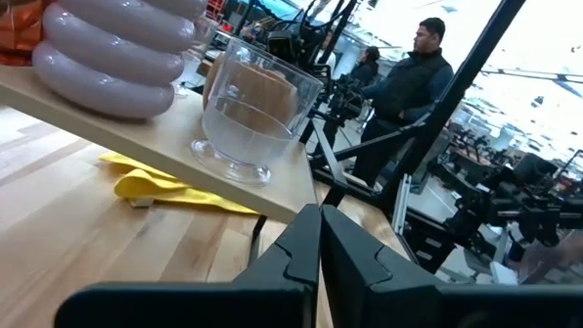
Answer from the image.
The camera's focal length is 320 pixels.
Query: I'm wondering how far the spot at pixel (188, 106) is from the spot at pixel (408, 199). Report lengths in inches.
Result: 25.5
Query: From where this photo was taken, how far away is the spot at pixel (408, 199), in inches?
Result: 31.8
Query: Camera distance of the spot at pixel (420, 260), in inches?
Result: 32.1
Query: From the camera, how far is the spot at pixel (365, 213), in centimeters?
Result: 74.1
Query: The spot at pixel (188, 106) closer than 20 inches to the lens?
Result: Yep.
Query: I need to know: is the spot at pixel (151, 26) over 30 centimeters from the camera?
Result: Nope.
